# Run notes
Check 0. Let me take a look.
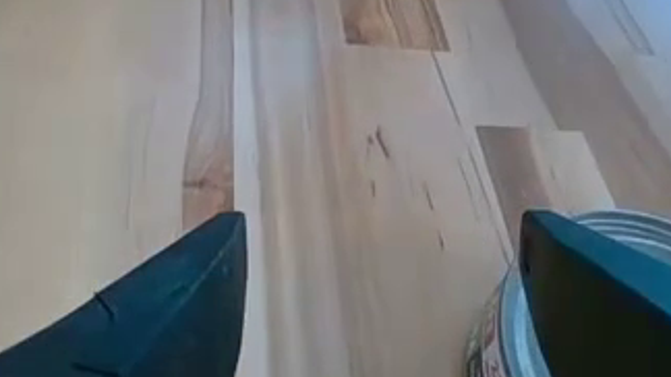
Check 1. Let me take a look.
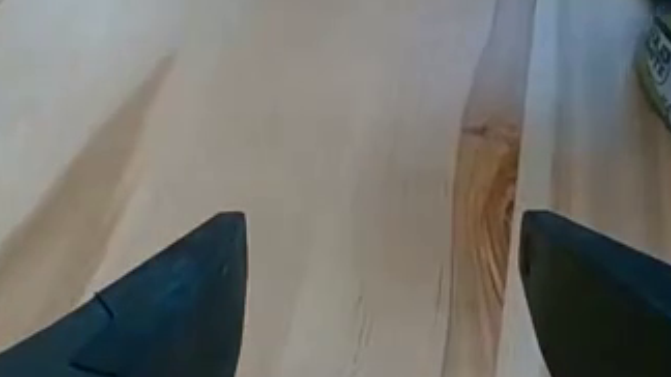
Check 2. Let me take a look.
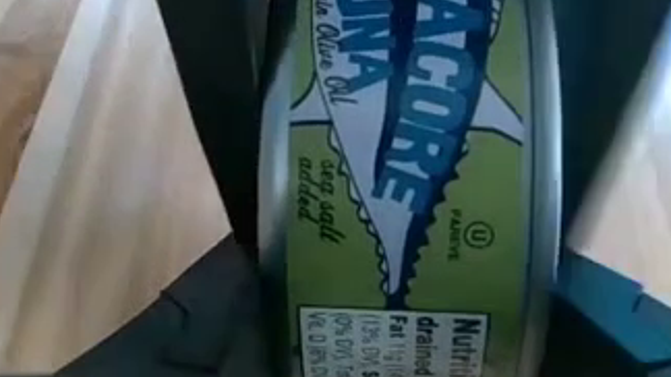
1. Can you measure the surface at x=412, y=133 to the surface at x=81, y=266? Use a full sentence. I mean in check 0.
The surface at x=81, y=266 lies at a distance from the surface at x=412, y=133 of about 11.9 centimetres.
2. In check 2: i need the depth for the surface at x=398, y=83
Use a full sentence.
The distance between the lens and the surface at x=398, y=83 is 7.6 centimetres.
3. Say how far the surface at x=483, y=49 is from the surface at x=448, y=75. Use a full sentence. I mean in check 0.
Between the surface at x=483, y=49 and the surface at x=448, y=75, the distance is 2.7 centimetres.
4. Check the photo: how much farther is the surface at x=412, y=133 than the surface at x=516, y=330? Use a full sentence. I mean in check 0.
The depth offset of the surface at x=412, y=133 relative to the surface at x=516, y=330 is 7.8 centimetres.
